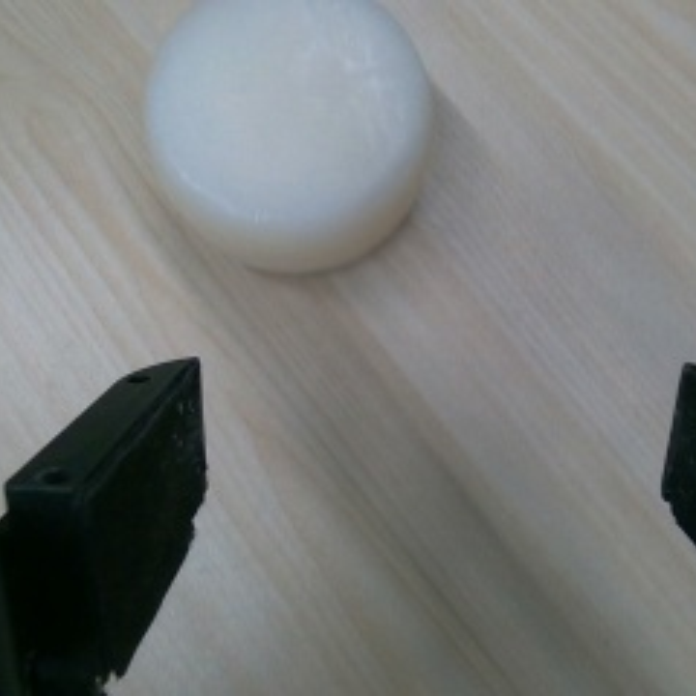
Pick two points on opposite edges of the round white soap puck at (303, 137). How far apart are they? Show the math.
Real span ≈ 6.0 cm
Endpoints: (149, 137), (427, 137)
Span in pixels = 427 - 149 = 278 px
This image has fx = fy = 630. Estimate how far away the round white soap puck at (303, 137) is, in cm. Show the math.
Distance = focal length × real span / span in pixels = 630 × 6.0 / 278 = 13.6 cm
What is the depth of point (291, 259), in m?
0.14
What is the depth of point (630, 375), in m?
0.17
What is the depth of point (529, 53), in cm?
17.6
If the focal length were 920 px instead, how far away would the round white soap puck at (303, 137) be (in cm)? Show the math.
Distance = focal length × real span / span in pixels = 920 × 6.0 / 278 = 19.9 cm
